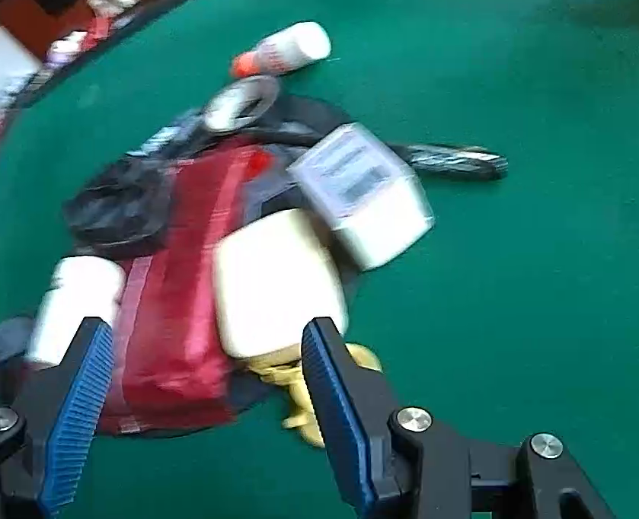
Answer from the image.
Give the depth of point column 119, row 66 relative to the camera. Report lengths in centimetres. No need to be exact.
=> Somewhere near 49 cm.
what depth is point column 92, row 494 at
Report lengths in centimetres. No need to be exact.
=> 19 cm from the camera.
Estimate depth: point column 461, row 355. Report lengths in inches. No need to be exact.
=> 6 in from the camera.
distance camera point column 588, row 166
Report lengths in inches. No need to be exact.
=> Roughly 7 in.
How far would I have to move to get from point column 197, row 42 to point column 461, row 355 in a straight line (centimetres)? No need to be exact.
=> About 38 cm apart.
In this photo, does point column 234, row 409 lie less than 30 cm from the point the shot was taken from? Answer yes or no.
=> Yes
